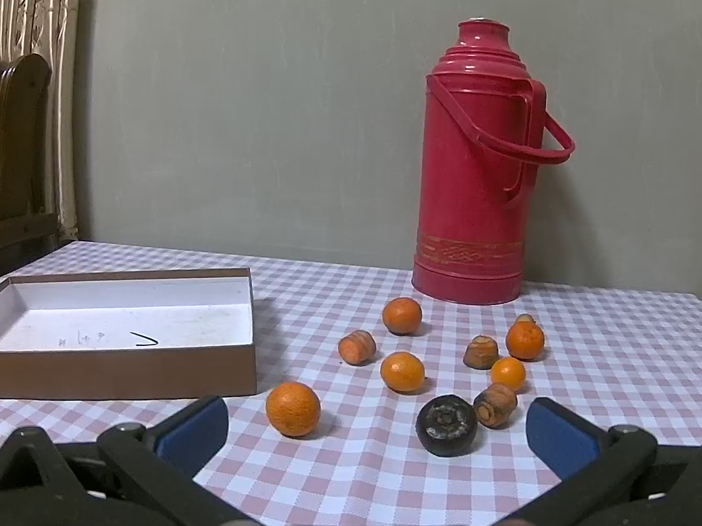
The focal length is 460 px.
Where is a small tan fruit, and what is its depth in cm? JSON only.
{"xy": [494, 406], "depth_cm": 32.2}
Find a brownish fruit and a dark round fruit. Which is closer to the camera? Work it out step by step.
Brownish fruit: at (357, 347), depth ≈ 41.4 cm
Dark round fruit: at (446, 422), depth ≈ 30.0 cm
Comparison: 30.0 < 41.4
Closer: dark round fruit
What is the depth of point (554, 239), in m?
0.686
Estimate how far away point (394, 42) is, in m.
0.638
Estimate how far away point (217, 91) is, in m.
0.705
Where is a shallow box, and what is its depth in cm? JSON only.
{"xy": [127, 333], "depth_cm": 43.5}
